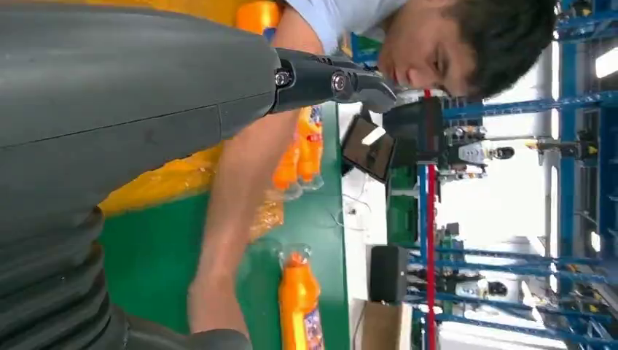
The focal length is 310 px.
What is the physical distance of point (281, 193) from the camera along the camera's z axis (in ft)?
1.731

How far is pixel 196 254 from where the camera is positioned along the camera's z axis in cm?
41.9
